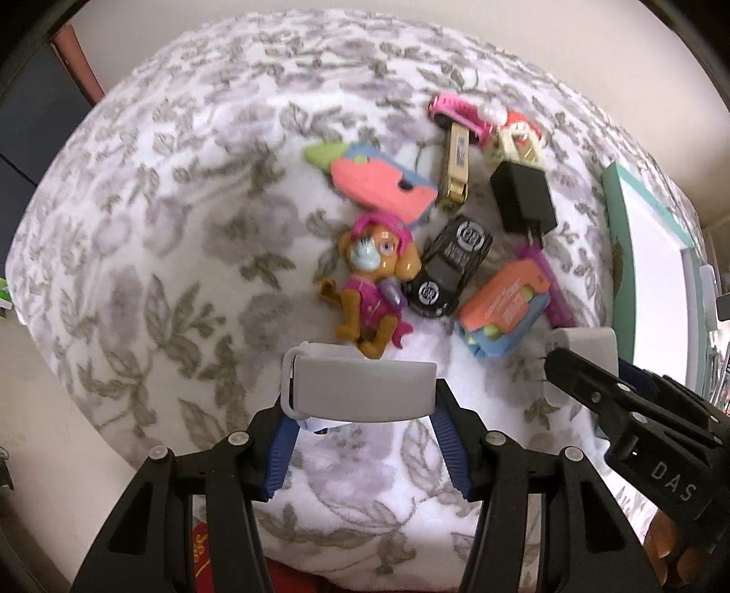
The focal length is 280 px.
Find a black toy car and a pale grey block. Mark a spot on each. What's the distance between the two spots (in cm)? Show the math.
Black toy car: at (449, 267), depth ≈ 15.3 cm
Pale grey block: at (362, 385), depth ≈ 7.9 cm
Offset in the image plane ≈ 6.8 cm
Depth offset = 15.3 - 7.9 = 7.4 cm
Distance = √(offset in the image plane² + depth offset²) = √(6.8² + 7.4²) = 10.0 cm
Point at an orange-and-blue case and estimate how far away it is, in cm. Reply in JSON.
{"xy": [504, 308], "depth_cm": 15.3}
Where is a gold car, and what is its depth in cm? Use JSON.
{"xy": [454, 166], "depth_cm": 17.3}
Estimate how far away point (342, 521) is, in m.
0.143
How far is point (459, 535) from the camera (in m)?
0.142
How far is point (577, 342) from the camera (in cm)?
11.2
